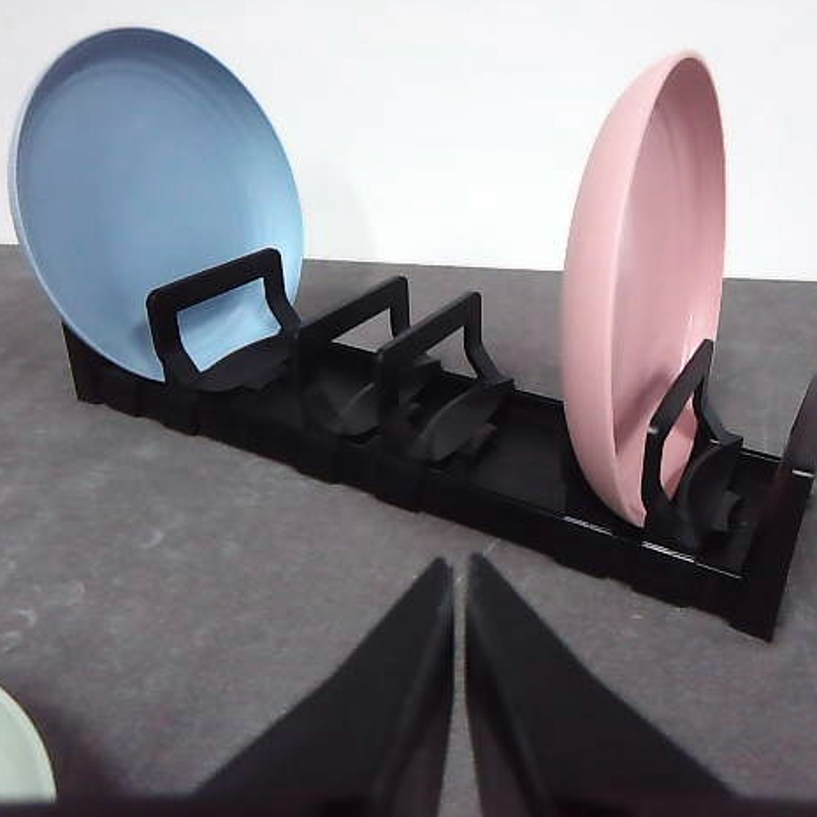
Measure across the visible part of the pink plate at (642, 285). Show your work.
Actual size ≈ 17.3 cm
Edges: (623, 516), (660, 62)
Size in pixels = sqrt((660 - 623)^2 + (516 - 62)^2) = 456 px
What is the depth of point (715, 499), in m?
0.381
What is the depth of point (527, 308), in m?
0.646
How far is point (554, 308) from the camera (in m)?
0.648
